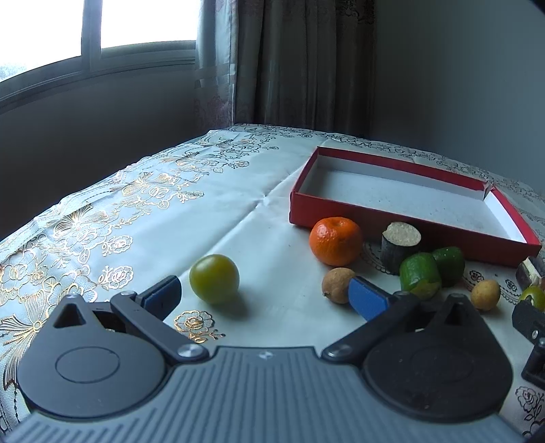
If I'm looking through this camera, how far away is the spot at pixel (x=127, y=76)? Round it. Roughly 63 cm from the viewpoint.
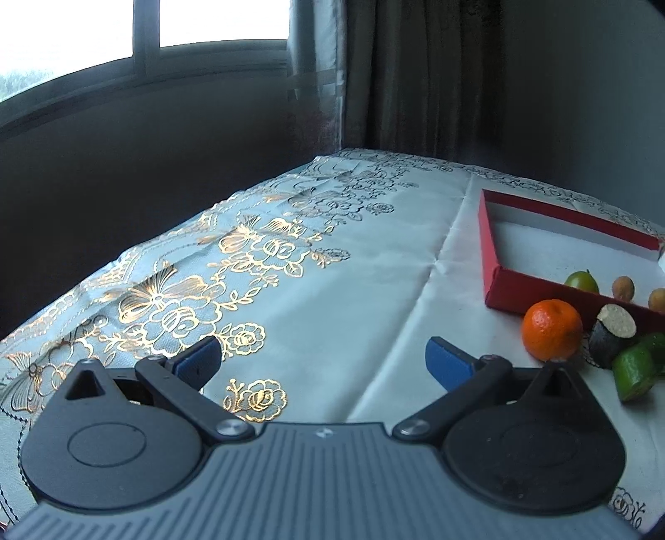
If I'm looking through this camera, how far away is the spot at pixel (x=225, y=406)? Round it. Roughly 14 cm from the viewpoint.
